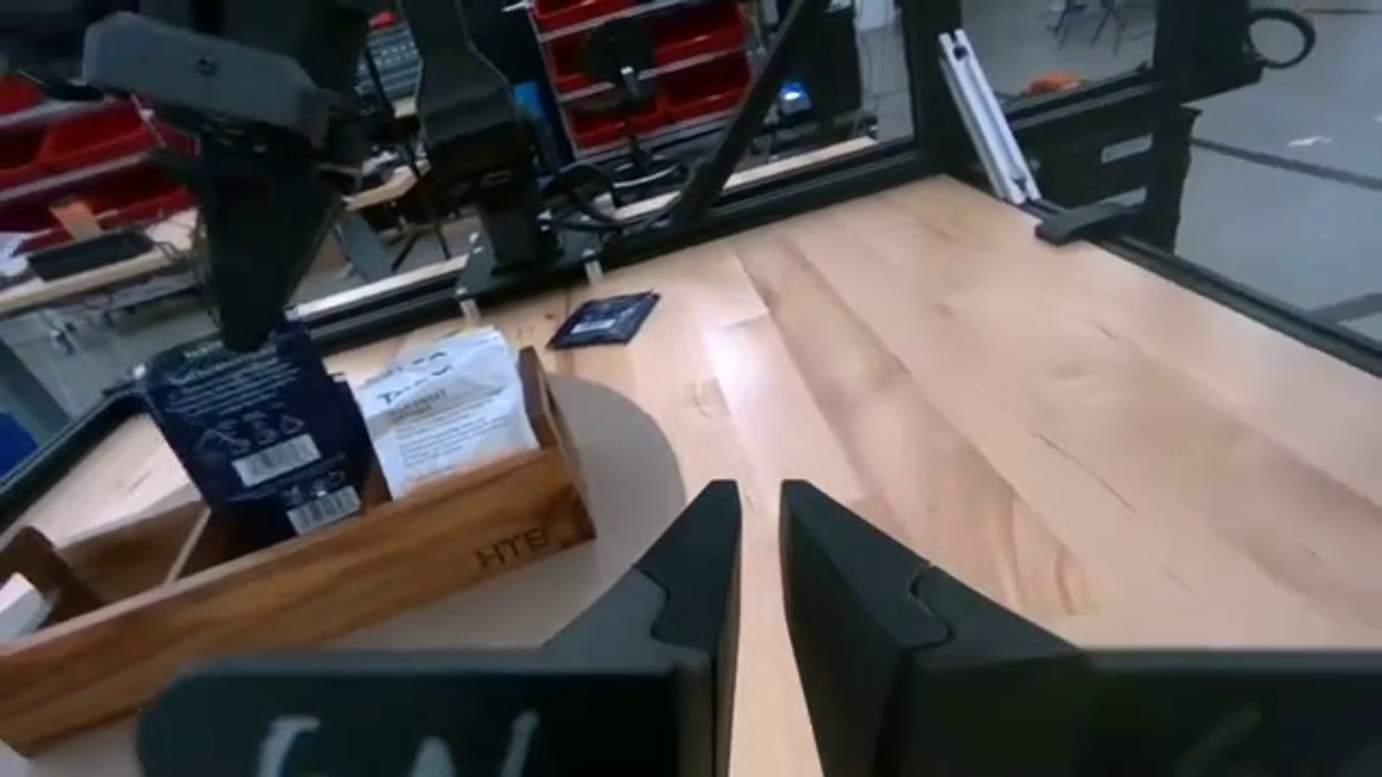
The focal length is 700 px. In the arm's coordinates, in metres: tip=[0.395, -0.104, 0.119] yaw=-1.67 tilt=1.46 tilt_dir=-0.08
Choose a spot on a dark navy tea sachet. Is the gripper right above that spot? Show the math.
Dark navy tea sachet: at (249, 421)
Going straight down, the gripper lands: below the image
Error right in the image: about -0.205 m
Error up in the image: about 0.160 m
Image right, in the arm's axes = (cos(yaw), sin(yaw)) = (cos(-1.67), sin(-1.67)) = (-0.099, -0.995)
Image up, in the arm's axes = (-sin(yaw), cos(yaw)) = (0.995, -0.099)
Move = error right * image right + error up * image up = -0.205 * (-0.099, -0.995) + 0.160 * (0.995, -0.099) = (0.179, 0.188) m
Goal = tip + move = (0.395, -0.104) + (0.179, 0.188) = (0.574, 0.084) m
Distance to move = sqrt(0.179^2 + 0.188^2) = 0.260 m
Lined up (within 0.02 m)? 0.260 >= 0.02, so no
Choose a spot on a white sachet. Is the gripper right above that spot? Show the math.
White sachet: at (443, 400)
Going straight down, the gripper lands: below the image
Error right in the image: about -0.127 m
Error up in the image: about 0.170 m
Image right, in the arm's axes = (cos(yaw), sin(yaw)) = (cos(-1.67), sin(-1.67)) = (-0.099, -0.995)
Image up, in the arm's axes = (-sin(yaw), cos(yaw)) = (0.995, -0.099)
Move = error right * image right + error up * image up = -0.127 * (-0.099, -0.995) + 0.170 * (0.995, -0.099) = (0.182, 0.110) m
Goal = tip + move = (0.395, -0.104) + (0.182, 0.110) = (0.577, 0.006) m
Distance to move = sqrt(0.182^2 + 0.110^2) = 0.213 m
Lined up (within 0.02 m)? 0.213 >= 0.02, so no
